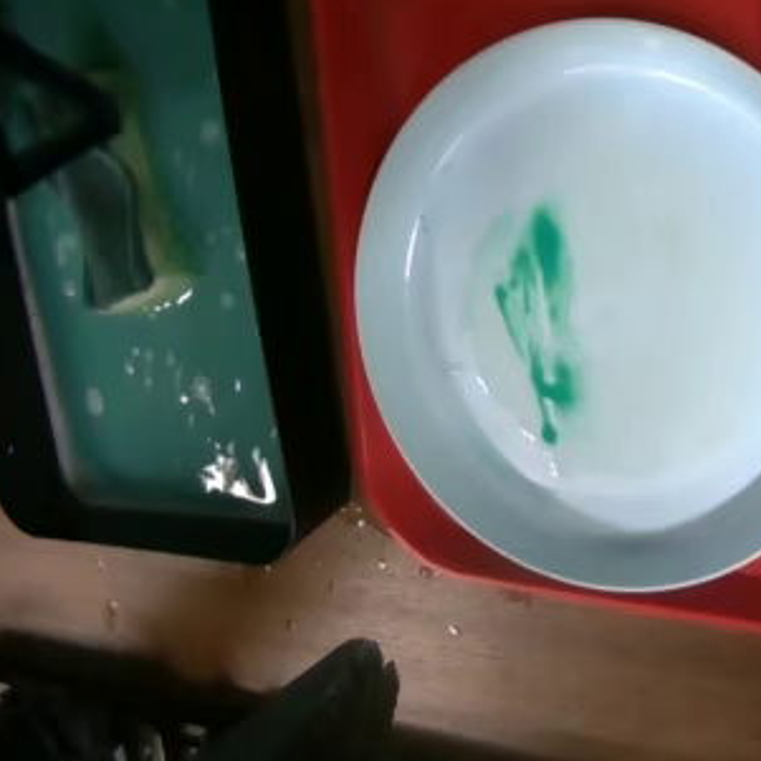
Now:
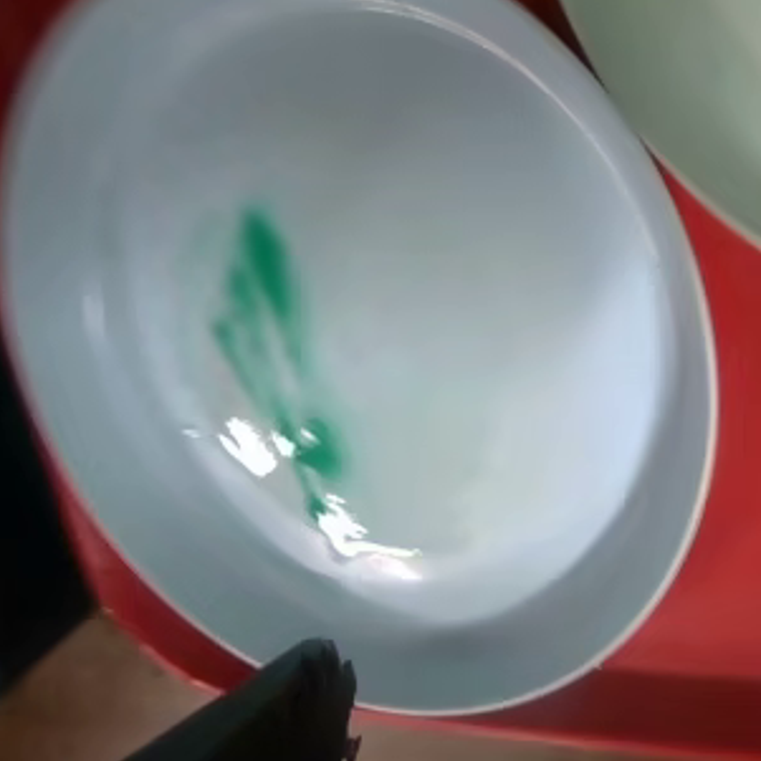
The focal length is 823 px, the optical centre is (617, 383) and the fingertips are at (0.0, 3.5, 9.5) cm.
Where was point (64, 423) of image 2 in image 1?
[374, 352]
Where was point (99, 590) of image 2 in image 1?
[369, 486]
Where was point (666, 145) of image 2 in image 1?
out of view
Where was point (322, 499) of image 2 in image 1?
[555, 426]
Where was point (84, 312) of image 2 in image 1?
[402, 274]
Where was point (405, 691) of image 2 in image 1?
[589, 573]
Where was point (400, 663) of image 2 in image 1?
[592, 556]
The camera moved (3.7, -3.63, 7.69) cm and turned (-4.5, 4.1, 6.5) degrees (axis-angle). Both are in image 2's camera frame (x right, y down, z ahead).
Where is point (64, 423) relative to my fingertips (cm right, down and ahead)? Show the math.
In image 1: (374, 352)
Lens distortion: small
Without the rotation = (374, 352) rotated by (4.5, -4.1, -6.5) degrees = (301, 318)
Disparity in x = 301 - 64 = 237 px
Pixels from centre = 301 - 617 = -316 px
Depth = (focal length × move right - pixels from centre × move ahead) / disparity = (823 × 3.7 - (-316) × 7.69) / 237 = (3045.1 - (-2430.04)) / 237 = 5475.14 / 237 = 23.1 cm
Right of the camera ≈ -15.7 cm
Down from the camera ≈ 1.1 cm
Offset = (right, down, depth) - fingertips = (-15.7, 1.1, 23.1) - (0.0, 3.5, 9.5) = (-15.7, -2.4, 13.6) cm
Between the fingers? no
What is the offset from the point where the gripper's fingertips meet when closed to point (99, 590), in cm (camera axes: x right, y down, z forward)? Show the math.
In image 1: (369, 486)
Lens distortion: small
Without the rotation = (369, 486) rotated by (4.5, -4.1, -6.5) degrees = (316, 454)
Disparity in x = 316 - 99 = 217 px
Pixels from centre = 316 - 617 = -301 px
Depth = (focal length × move right - pixels from centre × move ahead) / disparity = (823 × 3.7 - (-301) × 7.69) / 217 = (3045.1 - (-2314.69)) / 217 = 5359.79 / 217 = 24.7 cm
Right of the camera ≈ -15.7 cm
Down from the camera ≈ 6.3 cm
Offset = (right, down, depth) - fingertips = (-15.7, 6.3, 24.7) - (0.0, 3.5, 9.5) = (-15.7, 2.8, 15.2) cm
Between the fingers? no
